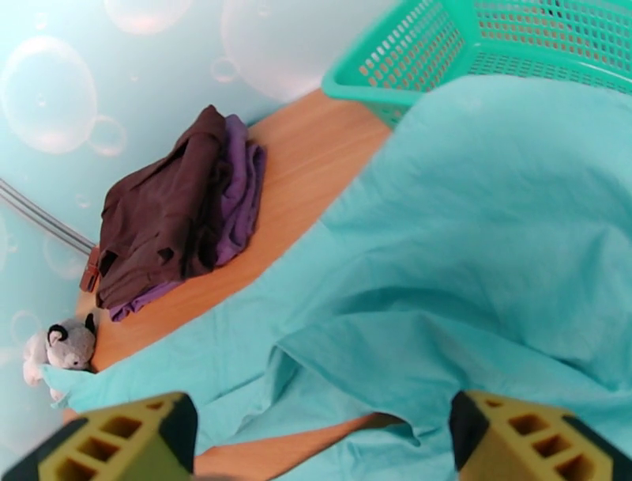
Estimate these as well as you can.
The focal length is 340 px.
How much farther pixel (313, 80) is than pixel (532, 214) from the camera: 13 inches.
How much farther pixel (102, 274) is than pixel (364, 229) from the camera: 8 inches.
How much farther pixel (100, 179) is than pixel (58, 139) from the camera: 4 inches.
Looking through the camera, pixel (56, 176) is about 22 inches away.
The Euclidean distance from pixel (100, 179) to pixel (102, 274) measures 11 inches.
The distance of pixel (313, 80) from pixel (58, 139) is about 21 inches.
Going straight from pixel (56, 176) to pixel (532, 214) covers 33 inches.
